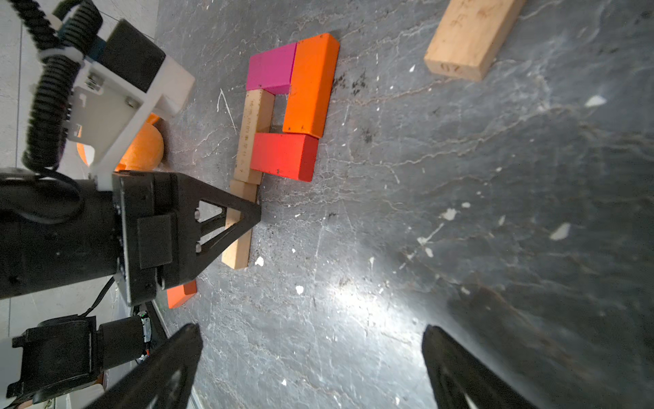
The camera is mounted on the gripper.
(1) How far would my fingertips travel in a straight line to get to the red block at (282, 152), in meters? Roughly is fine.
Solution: 0.12 meters.
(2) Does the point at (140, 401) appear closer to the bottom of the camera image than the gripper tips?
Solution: Yes.
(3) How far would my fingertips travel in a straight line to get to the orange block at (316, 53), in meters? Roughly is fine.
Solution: 0.16 meters.
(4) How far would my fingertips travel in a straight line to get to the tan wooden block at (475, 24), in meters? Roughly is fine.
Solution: 0.14 meters.
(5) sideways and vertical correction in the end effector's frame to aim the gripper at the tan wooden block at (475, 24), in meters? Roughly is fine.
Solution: Right by 0.07 meters / up by 0.11 meters.
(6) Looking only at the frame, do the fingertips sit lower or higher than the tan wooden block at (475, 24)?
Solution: Lower.
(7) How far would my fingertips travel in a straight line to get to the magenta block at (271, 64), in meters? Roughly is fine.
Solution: 0.18 meters.
